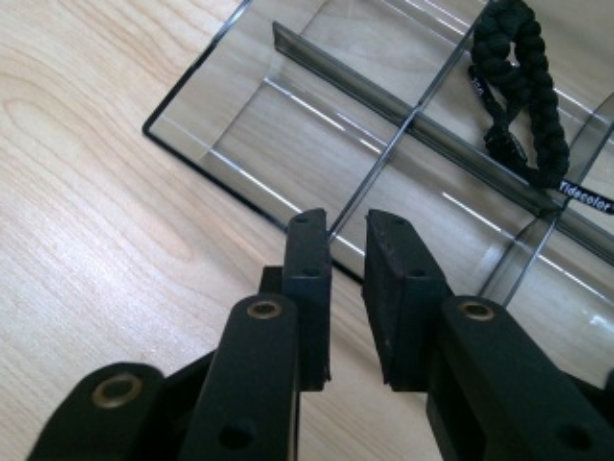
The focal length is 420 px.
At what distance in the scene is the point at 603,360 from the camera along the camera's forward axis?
15.2cm

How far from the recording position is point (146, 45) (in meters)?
0.177

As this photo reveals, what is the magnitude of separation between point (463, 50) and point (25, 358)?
210 mm

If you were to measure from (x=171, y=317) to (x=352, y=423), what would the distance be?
0.078 meters

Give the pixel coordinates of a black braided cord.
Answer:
(519, 87)

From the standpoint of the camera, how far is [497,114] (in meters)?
0.158

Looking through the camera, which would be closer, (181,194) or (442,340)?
(442,340)

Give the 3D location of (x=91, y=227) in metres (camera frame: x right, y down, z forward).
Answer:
(-0.085, -0.001, 0.165)

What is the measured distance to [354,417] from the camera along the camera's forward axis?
0.152 meters

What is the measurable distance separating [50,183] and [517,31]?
0.185 m

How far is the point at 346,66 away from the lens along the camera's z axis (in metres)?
0.171

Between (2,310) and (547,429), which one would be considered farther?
(2,310)

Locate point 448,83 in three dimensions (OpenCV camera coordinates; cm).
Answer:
(5.7, -6.0, 16.8)

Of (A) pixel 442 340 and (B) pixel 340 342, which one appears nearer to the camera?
(A) pixel 442 340

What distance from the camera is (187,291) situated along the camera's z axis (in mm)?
161

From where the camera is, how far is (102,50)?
177 mm

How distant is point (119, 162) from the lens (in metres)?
0.169

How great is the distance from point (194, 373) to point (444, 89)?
0.490 feet
